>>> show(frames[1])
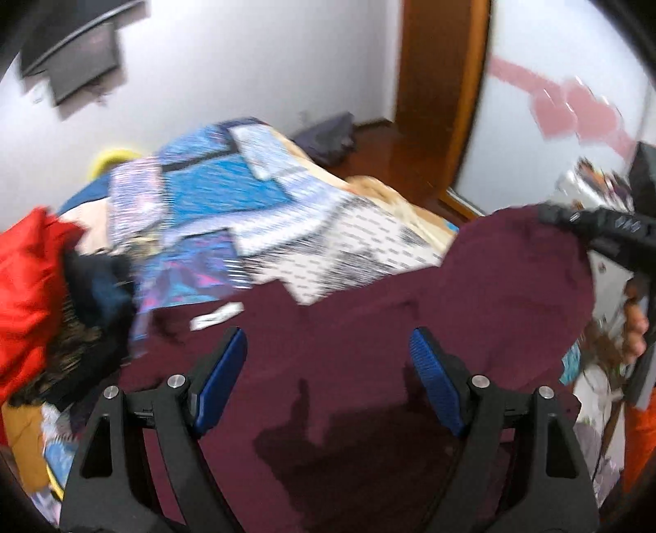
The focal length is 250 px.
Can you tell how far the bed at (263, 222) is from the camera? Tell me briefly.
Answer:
The distance between the lens and the bed at (263, 222) is 41.8 centimeters.
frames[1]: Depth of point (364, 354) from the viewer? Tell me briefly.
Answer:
Measured from the camera, point (364, 354) is 21.3 centimeters away.
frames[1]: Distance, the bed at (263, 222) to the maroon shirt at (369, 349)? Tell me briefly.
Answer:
The distance of the bed at (263, 222) from the maroon shirt at (369, 349) is about 29.4 centimeters.
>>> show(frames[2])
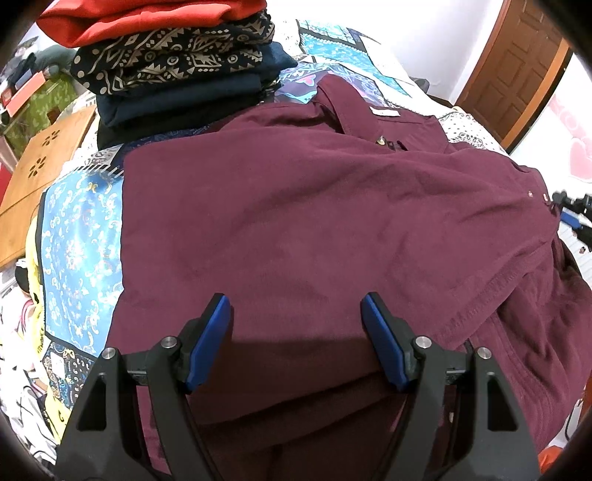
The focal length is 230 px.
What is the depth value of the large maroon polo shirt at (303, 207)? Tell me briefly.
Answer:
The large maroon polo shirt at (303, 207) is at a depth of 14.6 centimeters.
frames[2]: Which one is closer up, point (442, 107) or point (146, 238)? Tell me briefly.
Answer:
Looking at point (442, 107) and point (146, 238), what sits nearer the lens is point (146, 238).
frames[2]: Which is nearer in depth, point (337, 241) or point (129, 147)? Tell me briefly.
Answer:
Comparing point (337, 241) with point (129, 147), the nearer to the camera is point (337, 241).
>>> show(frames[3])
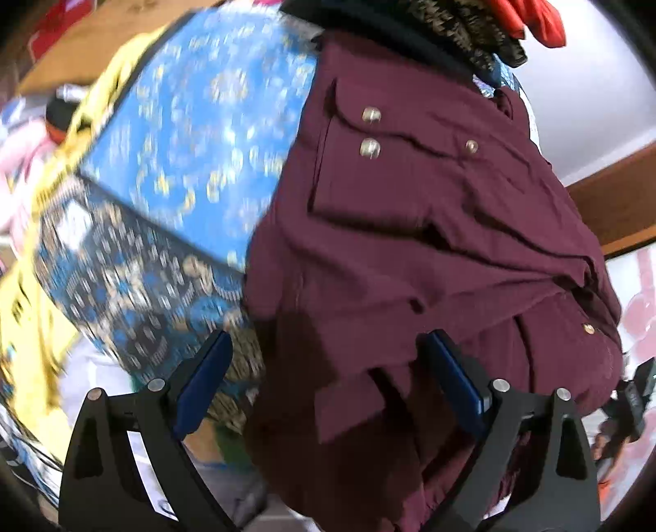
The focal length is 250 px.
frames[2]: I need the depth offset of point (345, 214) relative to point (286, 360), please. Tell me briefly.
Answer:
The additional distance from the camera to point (345, 214), beyond point (286, 360), is 3.9 centimeters.
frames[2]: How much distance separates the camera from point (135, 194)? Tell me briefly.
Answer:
Along the camera's viewing axis, point (135, 194) is 16.6 centimeters out.
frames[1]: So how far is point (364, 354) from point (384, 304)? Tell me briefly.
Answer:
The distance of point (364, 354) from point (384, 304) is about 5.2 centimeters.
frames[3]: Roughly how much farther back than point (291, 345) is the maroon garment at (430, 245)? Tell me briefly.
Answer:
Along the optical axis, the maroon garment at (430, 245) is offset behind point (291, 345) by 2.4 centimeters.
